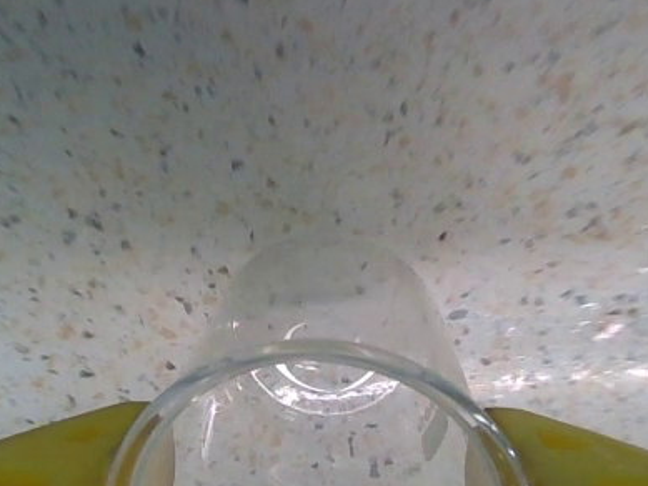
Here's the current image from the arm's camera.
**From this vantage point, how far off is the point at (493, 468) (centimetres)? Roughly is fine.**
About 8 cm

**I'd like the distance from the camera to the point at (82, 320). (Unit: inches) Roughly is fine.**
About 7 in

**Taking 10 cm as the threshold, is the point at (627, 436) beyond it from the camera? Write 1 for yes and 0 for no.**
1

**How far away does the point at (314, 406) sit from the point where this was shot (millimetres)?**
About 159 mm

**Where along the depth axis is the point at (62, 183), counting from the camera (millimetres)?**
About 160 mm

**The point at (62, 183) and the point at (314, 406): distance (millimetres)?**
About 83 mm

